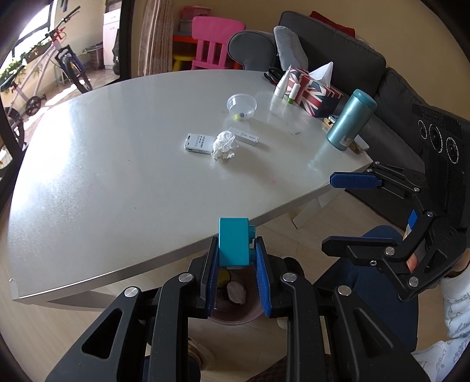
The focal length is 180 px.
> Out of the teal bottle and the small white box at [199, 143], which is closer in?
the small white box
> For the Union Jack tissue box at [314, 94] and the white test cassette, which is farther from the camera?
the Union Jack tissue box
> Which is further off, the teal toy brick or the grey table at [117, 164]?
the grey table
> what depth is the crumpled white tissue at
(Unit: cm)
26 cm
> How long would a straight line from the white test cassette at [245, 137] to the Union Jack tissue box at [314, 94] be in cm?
30 cm
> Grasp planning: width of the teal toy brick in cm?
2 cm
